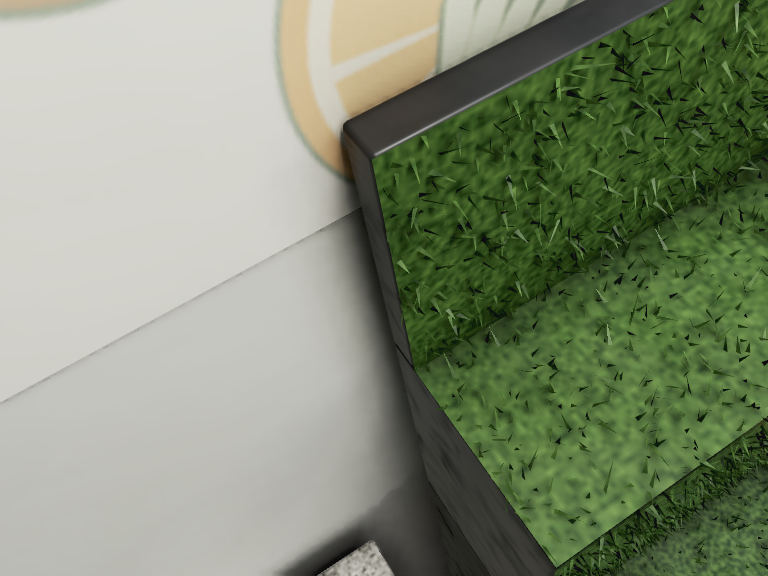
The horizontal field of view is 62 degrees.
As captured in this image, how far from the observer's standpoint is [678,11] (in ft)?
0.860

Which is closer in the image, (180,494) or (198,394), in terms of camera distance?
(198,394)

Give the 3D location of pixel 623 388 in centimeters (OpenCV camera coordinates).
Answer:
(12.9, 5.4, 34.6)

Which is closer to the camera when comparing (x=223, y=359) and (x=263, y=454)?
(x=223, y=359)

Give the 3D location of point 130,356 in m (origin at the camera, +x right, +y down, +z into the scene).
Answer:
(-0.109, 0.029, 0.276)

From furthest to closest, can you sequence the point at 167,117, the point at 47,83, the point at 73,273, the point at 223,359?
1. the point at 223,359
2. the point at 73,273
3. the point at 167,117
4. the point at 47,83

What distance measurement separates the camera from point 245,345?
313mm

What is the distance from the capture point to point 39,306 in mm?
229

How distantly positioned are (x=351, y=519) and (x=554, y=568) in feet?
0.987

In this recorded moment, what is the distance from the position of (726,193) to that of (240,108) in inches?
12.96

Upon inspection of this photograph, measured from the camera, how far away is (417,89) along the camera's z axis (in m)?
0.246

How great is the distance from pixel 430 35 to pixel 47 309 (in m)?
0.172

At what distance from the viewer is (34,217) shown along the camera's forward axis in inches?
8.03

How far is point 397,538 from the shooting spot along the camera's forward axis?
2.313ft

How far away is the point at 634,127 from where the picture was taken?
1.009 feet

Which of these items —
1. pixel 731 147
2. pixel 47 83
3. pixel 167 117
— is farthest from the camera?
pixel 731 147

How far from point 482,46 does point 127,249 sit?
0.515 feet

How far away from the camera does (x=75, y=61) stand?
0.178 meters

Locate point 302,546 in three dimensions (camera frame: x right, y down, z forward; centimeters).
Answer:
(-7.1, 22.6, 56.0)

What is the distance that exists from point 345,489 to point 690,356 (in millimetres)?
289

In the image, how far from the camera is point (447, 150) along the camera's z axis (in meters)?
0.247

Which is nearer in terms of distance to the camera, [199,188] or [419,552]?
[199,188]

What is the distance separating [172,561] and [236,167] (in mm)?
326
